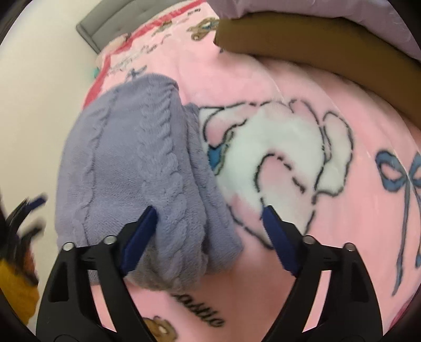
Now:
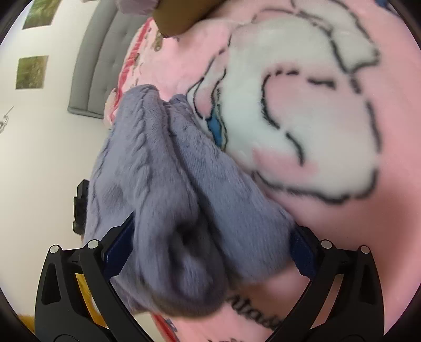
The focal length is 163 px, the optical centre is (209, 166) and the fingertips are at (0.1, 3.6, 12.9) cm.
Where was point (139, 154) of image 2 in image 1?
[169, 159]
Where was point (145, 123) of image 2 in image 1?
[171, 127]
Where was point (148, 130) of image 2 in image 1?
[174, 136]
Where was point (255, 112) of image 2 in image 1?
[249, 172]
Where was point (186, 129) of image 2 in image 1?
[198, 152]
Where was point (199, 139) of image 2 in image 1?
[207, 168]
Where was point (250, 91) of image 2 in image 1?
[254, 153]
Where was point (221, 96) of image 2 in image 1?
[232, 140]
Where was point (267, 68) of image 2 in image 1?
[275, 148]
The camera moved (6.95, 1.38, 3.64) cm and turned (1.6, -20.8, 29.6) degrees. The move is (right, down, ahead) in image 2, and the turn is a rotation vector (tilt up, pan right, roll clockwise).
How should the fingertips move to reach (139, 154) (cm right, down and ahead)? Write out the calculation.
Match in image 1: (169, 159)
Lens distortion: small
With the camera's turn undone = (169, 159) rotated by (-1.6, 20.8, -29.6) degrees = (229, 169)
Parallax in x = 229 - 139 = 90 px
Pixels from centre = 229 - 209 = 20 px
Depth = (focal length * move right - pixels from centre * move ahead) / parallax = (163 * 6.95 - 20 * 3.64) / 90 = (1132.85 - 72.8) / 90 = 1060.05 / 90 = 11.8 cm
Right of the camera ≈ -5.5 cm
Down from the camera ≈ -0.9 cm
Offset = (right, down, depth) - fingertips = (-5.5, -0.9, 11.8) - (0.1, 3.6, 12.9) = (-5.6, -4.5, -1.1) cm
Between the fingers? no
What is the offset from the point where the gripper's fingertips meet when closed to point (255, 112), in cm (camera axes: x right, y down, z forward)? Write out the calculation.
Match in image 1: (249, 172)
Lens distortion: small
With the camera's turn undone = (249, 172) rotated by (-1.6, 20.8, -29.6) degrees = (317, 137)
Parallax in x = 317 - 255 = 62 px
Pixels from centre = 317 - 209 = 108 px
Depth = (focal length * move right - pixels from centre * move ahead) / parallax = (163 * 6.95 - 108 * 3.64) / 62 = (1132.85 - 393.12) / 62 = 739.73 / 62 = 11.9 cm
Right of the camera ≈ 3.6 cm
Down from the camera ≈ -4.2 cm
Offset = (right, down, depth) - fingertips = (3.6, -4.2, 11.9) - (0.1, 3.6, 12.9) = (3.5, -7.8, -1.0) cm
Between the fingers? no
